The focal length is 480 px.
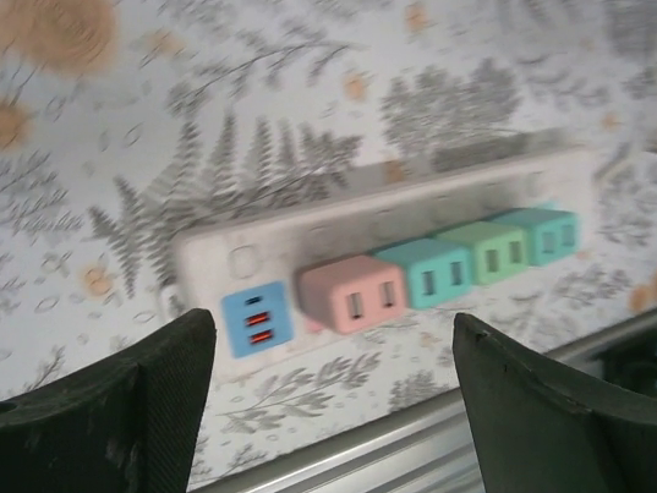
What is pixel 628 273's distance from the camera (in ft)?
1.44

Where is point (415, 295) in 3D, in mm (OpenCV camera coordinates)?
(42, 24, 233)

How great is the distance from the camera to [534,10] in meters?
0.35

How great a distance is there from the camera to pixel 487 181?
306 millimetres

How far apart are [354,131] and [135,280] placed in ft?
0.50

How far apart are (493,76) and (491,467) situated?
11.54 inches

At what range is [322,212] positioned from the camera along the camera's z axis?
25.7cm

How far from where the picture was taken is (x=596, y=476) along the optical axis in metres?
0.07

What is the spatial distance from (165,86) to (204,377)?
0.17 metres

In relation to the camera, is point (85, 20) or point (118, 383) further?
point (85, 20)

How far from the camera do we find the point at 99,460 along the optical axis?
0.07 metres

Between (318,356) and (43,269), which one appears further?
(318,356)

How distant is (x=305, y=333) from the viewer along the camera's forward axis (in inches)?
10.25

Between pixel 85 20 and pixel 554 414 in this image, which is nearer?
pixel 554 414

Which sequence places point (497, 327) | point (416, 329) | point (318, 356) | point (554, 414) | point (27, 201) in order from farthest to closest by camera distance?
point (497, 327) → point (416, 329) → point (318, 356) → point (27, 201) → point (554, 414)

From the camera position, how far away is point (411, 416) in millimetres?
343

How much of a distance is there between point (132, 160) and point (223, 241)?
6.2 cm

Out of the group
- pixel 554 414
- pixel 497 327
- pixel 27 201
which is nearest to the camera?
pixel 554 414

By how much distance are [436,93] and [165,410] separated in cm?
27.4

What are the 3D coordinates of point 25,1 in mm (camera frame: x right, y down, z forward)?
(-134, -108, 212)

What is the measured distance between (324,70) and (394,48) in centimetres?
5.1

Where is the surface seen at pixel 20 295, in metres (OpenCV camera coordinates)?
(-0.145, 0.023, 0.223)

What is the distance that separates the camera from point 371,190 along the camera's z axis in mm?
294
